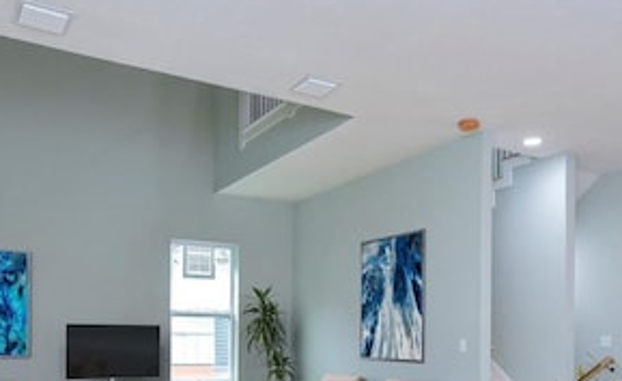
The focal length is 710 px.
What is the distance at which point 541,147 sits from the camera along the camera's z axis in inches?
265

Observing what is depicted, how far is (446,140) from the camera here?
6.55 m

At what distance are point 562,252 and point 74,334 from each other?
527cm

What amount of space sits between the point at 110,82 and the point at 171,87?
2.37 ft

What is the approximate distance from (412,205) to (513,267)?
54.8 inches

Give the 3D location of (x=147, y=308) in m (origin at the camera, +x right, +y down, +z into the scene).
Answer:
(-1.94, 1.42, 8.43)

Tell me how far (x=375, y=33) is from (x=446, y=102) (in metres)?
1.40

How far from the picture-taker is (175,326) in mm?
8692

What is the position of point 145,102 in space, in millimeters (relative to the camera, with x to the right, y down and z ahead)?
(-1996, -1041, 8829)

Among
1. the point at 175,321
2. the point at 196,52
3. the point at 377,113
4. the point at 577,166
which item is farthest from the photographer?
the point at 175,321

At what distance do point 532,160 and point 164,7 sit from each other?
4479 millimetres

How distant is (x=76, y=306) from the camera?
26.4 feet

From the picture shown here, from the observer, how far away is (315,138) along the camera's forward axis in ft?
22.2

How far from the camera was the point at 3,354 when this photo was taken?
7606mm

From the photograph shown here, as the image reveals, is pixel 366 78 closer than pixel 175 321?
Yes

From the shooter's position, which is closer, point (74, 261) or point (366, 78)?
point (366, 78)

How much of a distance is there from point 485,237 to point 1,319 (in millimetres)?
5170

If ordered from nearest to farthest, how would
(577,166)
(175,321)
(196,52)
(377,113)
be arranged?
(196,52)
(377,113)
(577,166)
(175,321)

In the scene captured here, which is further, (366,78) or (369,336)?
(369,336)

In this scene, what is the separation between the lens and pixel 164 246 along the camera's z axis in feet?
28.4

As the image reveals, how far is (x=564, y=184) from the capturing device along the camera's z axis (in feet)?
22.5

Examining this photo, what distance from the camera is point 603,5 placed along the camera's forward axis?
3.76 meters

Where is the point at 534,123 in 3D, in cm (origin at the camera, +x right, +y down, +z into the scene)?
(187, -54, 597)
